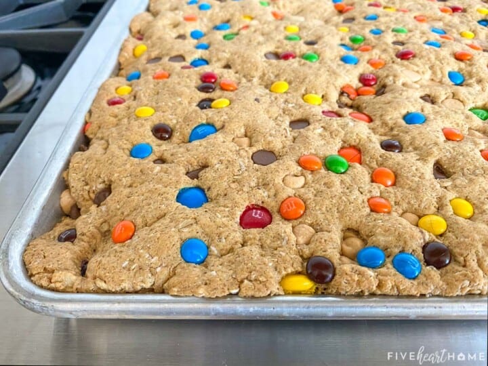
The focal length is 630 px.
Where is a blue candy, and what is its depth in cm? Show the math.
Location: (371, 257)
Edge pixels: (356, 257), (385, 257)
Apparent size = 385 − 356 = 29 px
Physical size ≈ 1.2 cm
Distance from the camera = focal length × physical size / apparent size = 630 × 1.2 / 29 = 26.1 cm
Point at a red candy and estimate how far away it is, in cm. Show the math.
Location: (255, 217)
Edge pixels: (239, 219), (271, 215)
Apparent size = √((271 − 239)² + (219 − 215)²) = 32 px
Physical size ≈ 1.4 cm
Distance from the camera = focal length × physical size / apparent size = 630 × 1.4 / 32 = 27.6 cm
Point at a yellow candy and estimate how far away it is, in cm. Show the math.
Location: (297, 284)
Edge pixels: (280, 282), (314, 286)
Apparent size = √((314 − 280)² + (286 − 282)²) = 34 px
Physical size ≈ 1.4 cm
Distance from the camera = focal length × physical size / apparent size = 630 × 1.4 / 34 = 25.9 cm
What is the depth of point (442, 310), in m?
0.247
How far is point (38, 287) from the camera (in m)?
0.263
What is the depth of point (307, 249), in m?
0.268
